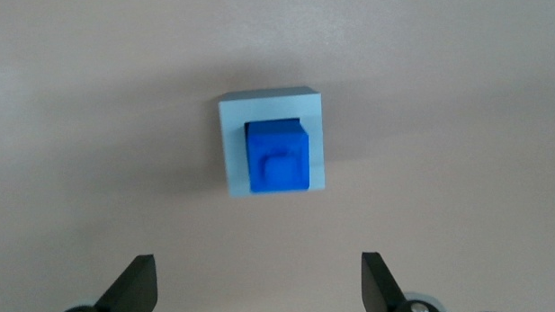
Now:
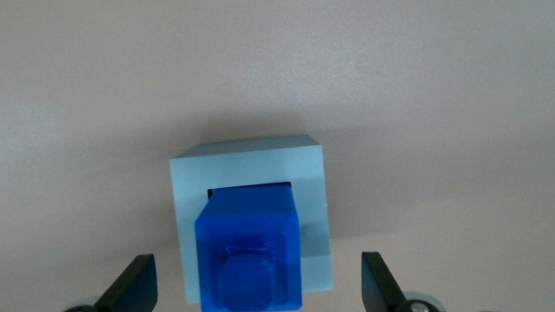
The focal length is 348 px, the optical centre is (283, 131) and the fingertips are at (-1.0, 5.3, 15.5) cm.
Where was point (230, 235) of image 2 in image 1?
[269, 146]
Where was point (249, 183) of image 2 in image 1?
[272, 119]
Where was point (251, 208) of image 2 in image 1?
[280, 131]
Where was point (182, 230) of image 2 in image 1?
[227, 150]
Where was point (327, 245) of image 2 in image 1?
[323, 160]
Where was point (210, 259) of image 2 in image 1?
[258, 159]
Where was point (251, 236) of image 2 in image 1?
[282, 146]
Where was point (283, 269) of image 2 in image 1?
[301, 164]
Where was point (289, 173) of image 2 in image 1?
[298, 112]
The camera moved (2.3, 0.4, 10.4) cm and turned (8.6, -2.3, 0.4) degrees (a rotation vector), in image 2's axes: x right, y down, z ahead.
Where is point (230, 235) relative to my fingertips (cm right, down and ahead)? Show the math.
Same point in image 1: (269, 146)
Lens distortion: small
Corrected for the turn = (269, 146) rotated by (-8.6, 2.3, -0.4) degrees = (283, 199)
Disparity in x = 283 - 230 = 53 px
Pixels from centre = 283 - 283 = 0 px
Depth = (focal length · move right - pixels from centre · move ahead) / disparity = (348 · 2.3 - 0 · 10.4) / 53 = (800.4 - 0) / 53 = 800.4 / 53 = 15.1 cm
Right of the camera = (x - centre x) · depth / focal length = (230 - 283) · 15.1 / 348 = -2.3 cm
Down from the camera = (y - centre y) · depth / focal length = (235 - 131) · 15.1 / 348 = 4.5 cm
From the fingertips = (right, down, depth) - fingertips = (-2.3, 4.5, 15.1) - (-1.0, 5.3, 15.5) = (-1.3, -0.8, -0.4) cm
Would the fingertips close on that exact spot? yes
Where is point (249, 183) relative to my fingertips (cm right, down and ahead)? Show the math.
Same point in image 1: (272, 119)
Lens distortion: small
Corrected for the turn = (272, 119) rotated by (-8.6, 2.3, -0.4) degrees = (286, 171)
Disparity in x = 286 - 249 = 37 px
Pixels from centre = 286 - 283 = 3 px
Depth = (focal length · move right - pixels from centre · move ahead) / disparity = (348 · 2.3 - 3 · 10.4) / 37 = (800.4 - 31.2) / 37 = 769.2 / 37 = 20.8 cm
Right of the camera = (x - centre x) · depth / focal length = (249 - 283) · 20.8 / 348 = -2.0 cm
Down from the camera = (y - centre y) · depth / focal length = (183 - 131) · 20.8 / 348 = 3.1 cm
From the fingertips = (right, down, depth) - fingertips = (-2.0, 3.1, 20.8) - (-1.0, 5.3, 15.5) = (-1.0, -2.2, 5.3) cm
Would the fingertips close on that exact spot? no
